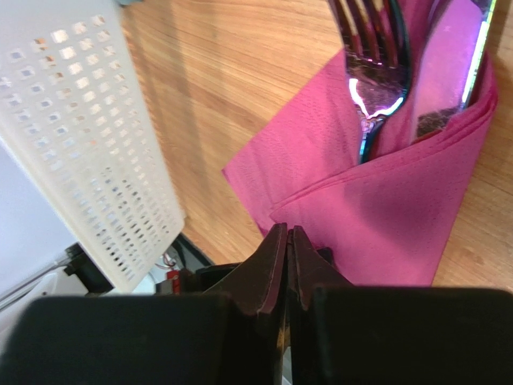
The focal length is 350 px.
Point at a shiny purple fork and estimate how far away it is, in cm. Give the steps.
Position in the image: (375, 72)
Edges: (348, 80), (411, 68)
Apparent size = sqrt((411 - 348)^2 + (80 - 68)^2) = 64 px
Actual size: about 2.3 cm
Distance = focal length * actual size / apparent size = 350 * 2.3 / 64 = 12.6 cm
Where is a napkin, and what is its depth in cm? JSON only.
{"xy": [383, 216], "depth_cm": 15.7}
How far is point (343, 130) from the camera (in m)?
0.150
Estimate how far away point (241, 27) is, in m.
0.165
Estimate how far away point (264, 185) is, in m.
0.226
